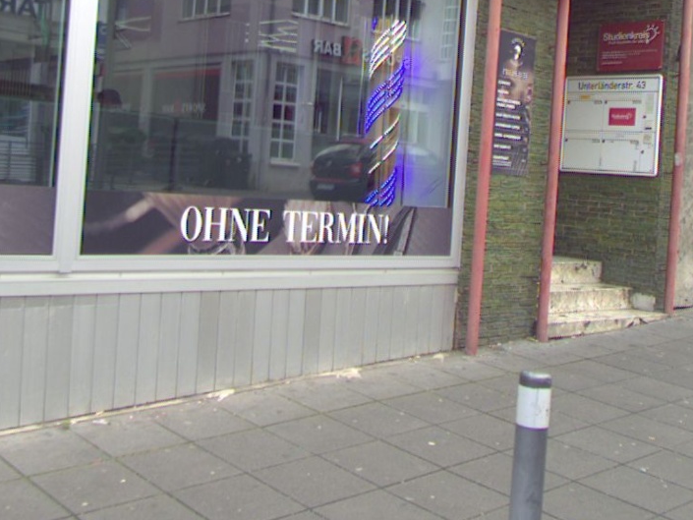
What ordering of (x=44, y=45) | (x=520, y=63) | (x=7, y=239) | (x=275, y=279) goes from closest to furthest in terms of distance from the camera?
(x=7, y=239) → (x=275, y=279) → (x=520, y=63) → (x=44, y=45)

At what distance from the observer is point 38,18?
37.6ft

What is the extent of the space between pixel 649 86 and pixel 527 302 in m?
2.48

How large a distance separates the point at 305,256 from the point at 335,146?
906 mm

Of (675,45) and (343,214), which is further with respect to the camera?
(675,45)

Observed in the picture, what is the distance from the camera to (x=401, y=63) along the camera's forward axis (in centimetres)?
675

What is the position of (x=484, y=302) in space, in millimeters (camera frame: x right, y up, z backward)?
(901, -255, -6586)

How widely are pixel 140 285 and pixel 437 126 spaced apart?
2.65 metres

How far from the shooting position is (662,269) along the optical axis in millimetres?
8354

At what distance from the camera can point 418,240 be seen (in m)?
6.21

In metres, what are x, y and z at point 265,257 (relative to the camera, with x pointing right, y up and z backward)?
(-0.44, 0.02, -5.31)

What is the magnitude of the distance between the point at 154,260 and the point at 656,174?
5.00 metres

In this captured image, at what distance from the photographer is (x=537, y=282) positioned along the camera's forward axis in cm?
716

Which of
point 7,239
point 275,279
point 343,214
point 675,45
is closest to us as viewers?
point 7,239

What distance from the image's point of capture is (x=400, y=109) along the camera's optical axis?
6766 millimetres

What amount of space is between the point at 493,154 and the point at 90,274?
3075 mm

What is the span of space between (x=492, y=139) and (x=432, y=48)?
2.57 ft

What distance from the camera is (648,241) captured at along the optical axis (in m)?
8.40

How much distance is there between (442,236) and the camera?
636cm

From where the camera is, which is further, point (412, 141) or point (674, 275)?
point (674, 275)

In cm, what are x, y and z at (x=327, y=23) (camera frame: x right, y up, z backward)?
(-55, 674, -2843)

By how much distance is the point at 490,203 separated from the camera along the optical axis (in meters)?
6.55

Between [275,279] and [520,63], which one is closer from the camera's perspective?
[275,279]
